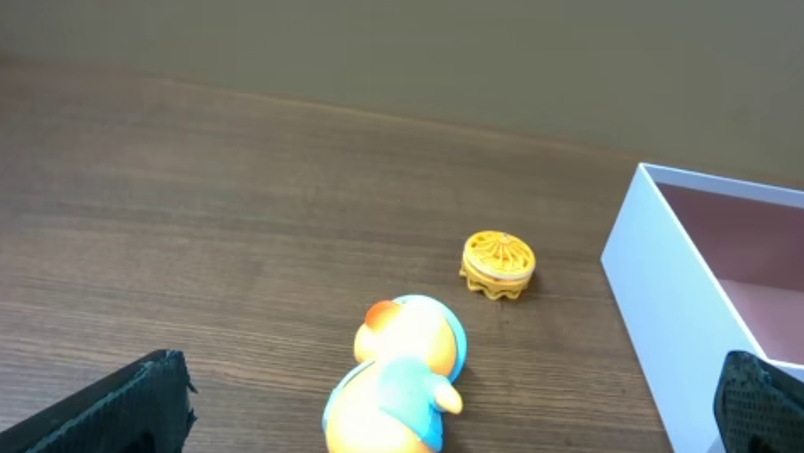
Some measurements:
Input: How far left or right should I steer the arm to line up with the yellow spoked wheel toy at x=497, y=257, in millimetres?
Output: Best guess: 30 mm right.
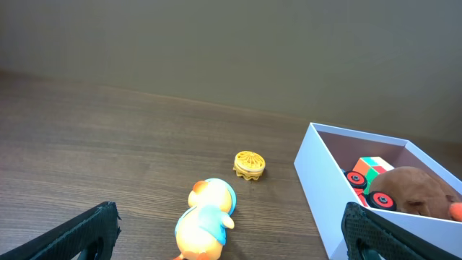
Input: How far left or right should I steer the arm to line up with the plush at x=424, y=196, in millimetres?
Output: Best guess: 241 mm right.
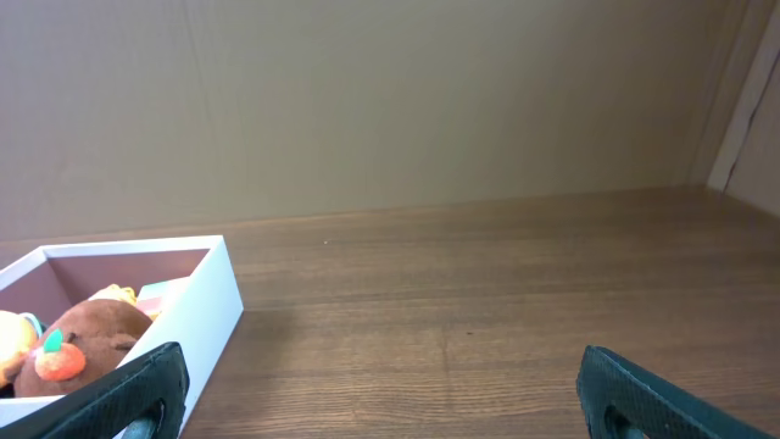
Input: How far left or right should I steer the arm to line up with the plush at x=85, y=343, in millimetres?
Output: Best guess: 226 mm left.
